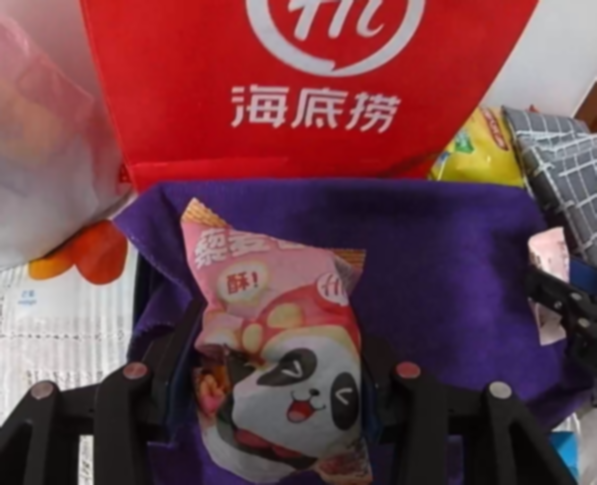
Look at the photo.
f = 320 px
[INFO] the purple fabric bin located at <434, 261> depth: 23.0 centimeters
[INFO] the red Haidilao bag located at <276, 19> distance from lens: 11.7 centimeters
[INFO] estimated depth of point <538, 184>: 25.5 centimeters
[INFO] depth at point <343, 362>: 7.6 centimeters
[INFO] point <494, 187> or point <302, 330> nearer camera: point <302, 330>
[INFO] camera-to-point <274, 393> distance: 6.9 centimeters
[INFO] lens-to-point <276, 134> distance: 17.8 centimeters
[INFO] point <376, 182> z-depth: 21.9 centimeters
